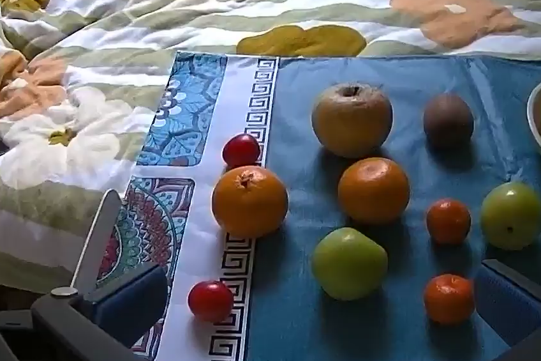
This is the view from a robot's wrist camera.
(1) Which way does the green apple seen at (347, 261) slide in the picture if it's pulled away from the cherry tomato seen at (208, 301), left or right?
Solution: right
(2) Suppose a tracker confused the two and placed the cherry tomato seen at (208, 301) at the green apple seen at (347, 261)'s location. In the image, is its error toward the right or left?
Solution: right
